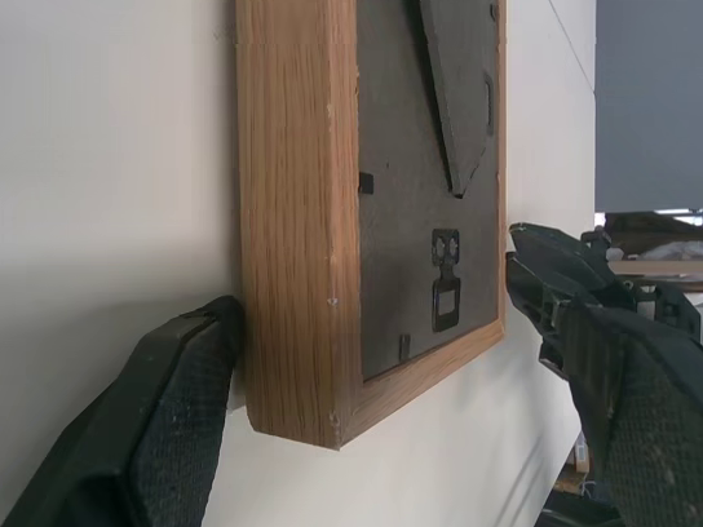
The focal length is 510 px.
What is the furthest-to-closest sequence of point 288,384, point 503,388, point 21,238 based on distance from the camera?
1. point 503,388
2. point 288,384
3. point 21,238

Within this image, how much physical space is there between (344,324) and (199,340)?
2.6cm

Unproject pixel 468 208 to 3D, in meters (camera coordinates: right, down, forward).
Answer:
(0.036, -0.017, 0.158)

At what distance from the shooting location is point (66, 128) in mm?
75

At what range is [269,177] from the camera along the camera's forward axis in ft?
0.302

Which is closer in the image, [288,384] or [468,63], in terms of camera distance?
[288,384]

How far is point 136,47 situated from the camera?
8.4 centimetres

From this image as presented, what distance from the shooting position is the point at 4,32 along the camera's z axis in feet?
0.223

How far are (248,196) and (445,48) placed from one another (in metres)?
0.071

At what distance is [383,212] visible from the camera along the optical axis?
10.7 cm

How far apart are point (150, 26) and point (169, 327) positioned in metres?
0.051

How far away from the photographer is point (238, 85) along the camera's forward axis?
94 millimetres

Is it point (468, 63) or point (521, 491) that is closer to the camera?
point (468, 63)

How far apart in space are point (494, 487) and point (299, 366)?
0.711ft

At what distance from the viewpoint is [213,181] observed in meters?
0.099

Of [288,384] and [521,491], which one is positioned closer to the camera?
[288,384]

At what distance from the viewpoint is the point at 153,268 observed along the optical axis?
88 mm

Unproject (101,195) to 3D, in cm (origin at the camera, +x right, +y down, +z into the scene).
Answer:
(-3.9, -1.1, 7.9)

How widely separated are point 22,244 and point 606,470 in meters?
0.095

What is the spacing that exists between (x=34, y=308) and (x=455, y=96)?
0.113 metres

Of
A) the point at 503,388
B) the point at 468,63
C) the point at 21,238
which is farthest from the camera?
the point at 503,388

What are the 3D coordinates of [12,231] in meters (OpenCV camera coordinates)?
(-0.046, -0.004, 0.069)

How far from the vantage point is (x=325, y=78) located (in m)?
0.087
